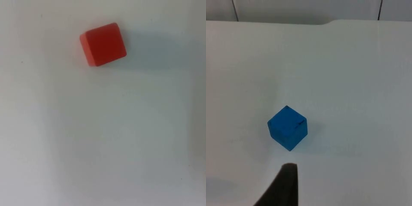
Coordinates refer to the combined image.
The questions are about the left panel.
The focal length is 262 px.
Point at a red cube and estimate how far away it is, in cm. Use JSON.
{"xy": [103, 44], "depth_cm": 21.9}
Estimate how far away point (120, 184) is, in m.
0.28
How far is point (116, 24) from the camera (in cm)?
22.5
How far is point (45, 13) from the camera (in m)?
0.23
